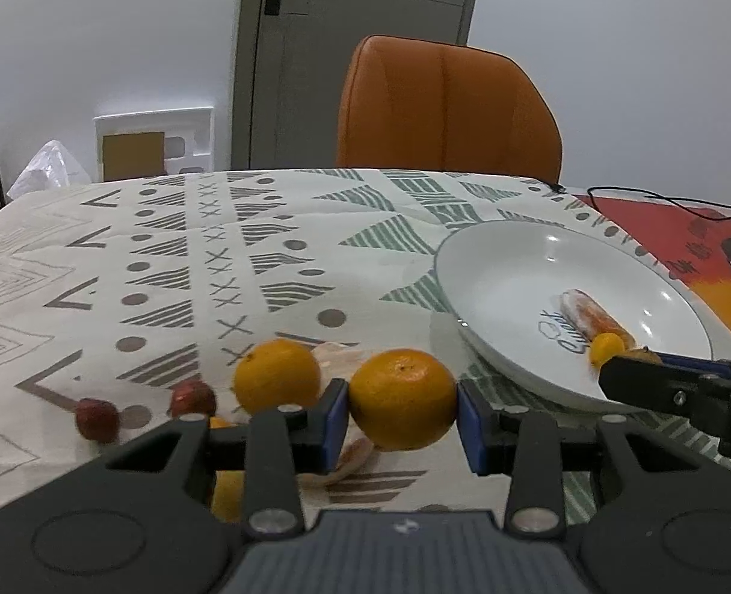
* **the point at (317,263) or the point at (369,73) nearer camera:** the point at (317,263)
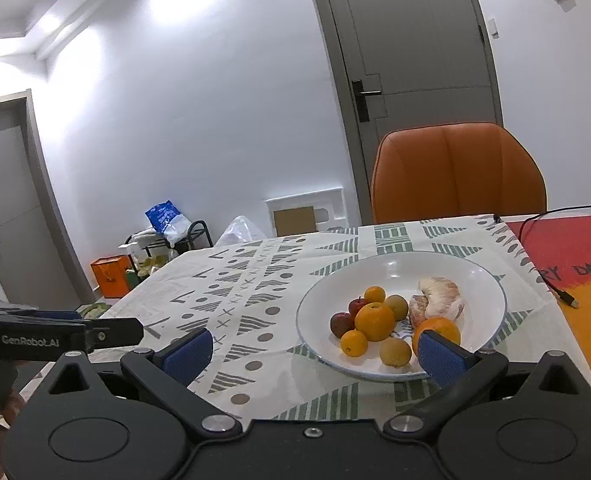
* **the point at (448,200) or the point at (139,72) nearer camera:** the point at (448,200)
